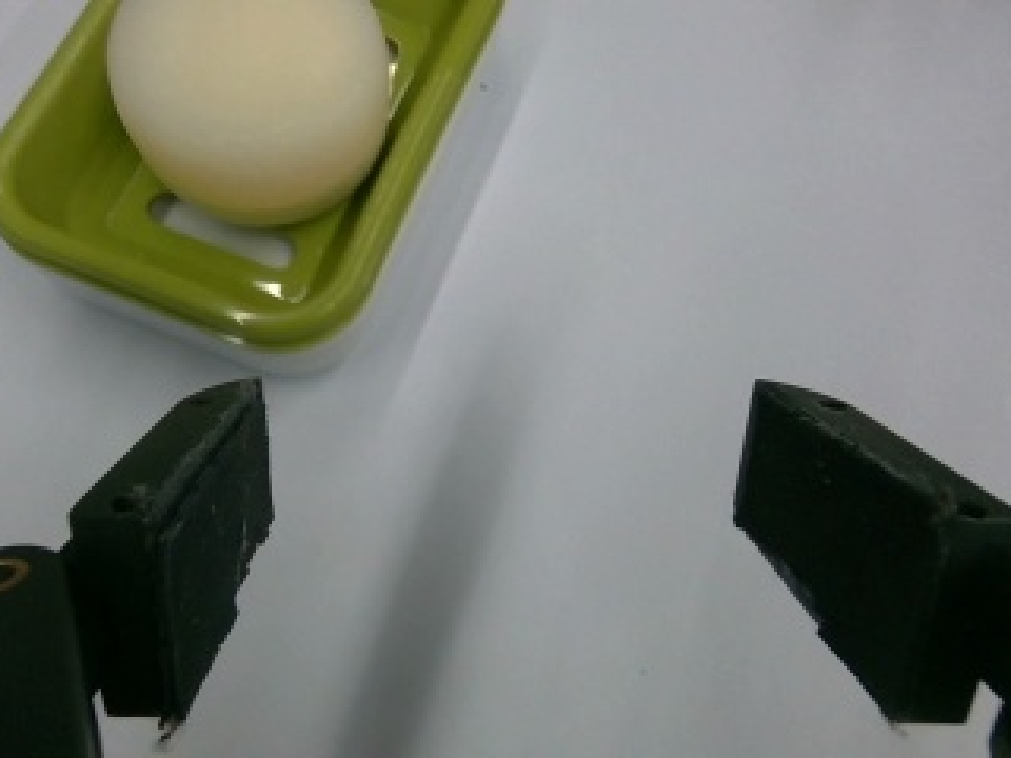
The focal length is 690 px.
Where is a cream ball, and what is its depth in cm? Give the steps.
Position in the image: (248, 99)
Endpoints: (118, 113), (393, 113)
Apparent span = 393 - 118 = 275 px
True span ~ 6.4 cm
Distance from the camera = focal length * true span / apparent span = 690 * 6.4 / 275 = 16.1 cm
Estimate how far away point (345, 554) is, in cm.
16.9
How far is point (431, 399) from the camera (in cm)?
18.1
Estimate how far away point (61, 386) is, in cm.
17.6
